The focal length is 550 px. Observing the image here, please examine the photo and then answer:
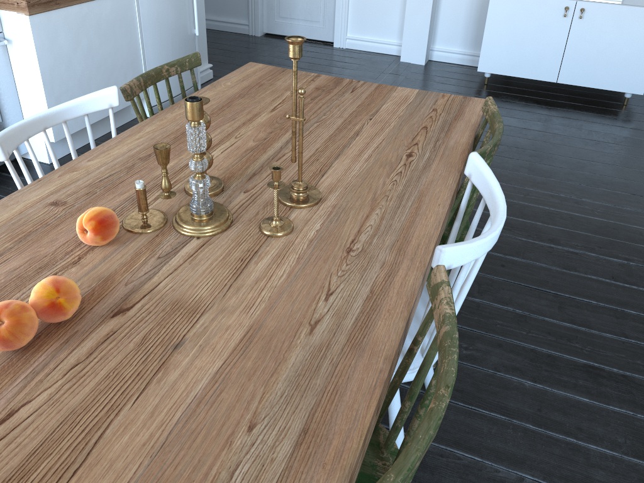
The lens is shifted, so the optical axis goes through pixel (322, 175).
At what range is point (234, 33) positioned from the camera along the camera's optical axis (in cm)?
566

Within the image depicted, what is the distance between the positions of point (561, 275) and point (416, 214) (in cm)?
129

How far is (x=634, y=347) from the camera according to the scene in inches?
78.1

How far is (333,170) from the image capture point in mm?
1563

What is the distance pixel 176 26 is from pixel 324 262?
2.94 metres

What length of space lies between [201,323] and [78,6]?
2466 millimetres

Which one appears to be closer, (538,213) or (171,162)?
(171,162)

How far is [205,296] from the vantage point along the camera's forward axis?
1076mm

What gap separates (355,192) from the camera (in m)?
1.45

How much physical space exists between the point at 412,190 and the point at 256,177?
0.42 meters

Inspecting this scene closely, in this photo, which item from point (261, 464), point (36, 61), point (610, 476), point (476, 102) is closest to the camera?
point (261, 464)

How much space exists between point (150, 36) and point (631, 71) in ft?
11.1

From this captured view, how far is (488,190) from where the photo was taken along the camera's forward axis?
131 cm

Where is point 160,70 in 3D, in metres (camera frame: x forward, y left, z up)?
(2.00, 0.59, 0.38)

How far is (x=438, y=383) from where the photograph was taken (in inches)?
31.5

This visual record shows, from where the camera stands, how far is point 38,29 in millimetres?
2709

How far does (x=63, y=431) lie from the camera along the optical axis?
807mm

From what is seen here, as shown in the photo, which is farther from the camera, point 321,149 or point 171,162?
point 321,149

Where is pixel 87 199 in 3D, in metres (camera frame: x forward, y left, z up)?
(1.37, 0.58, -0.06)

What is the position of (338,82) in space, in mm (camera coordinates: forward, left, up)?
(2236, -65, 375)

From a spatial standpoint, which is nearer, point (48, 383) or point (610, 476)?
point (48, 383)

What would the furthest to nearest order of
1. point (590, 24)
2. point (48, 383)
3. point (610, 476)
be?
point (590, 24)
point (610, 476)
point (48, 383)

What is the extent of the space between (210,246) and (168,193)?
26cm
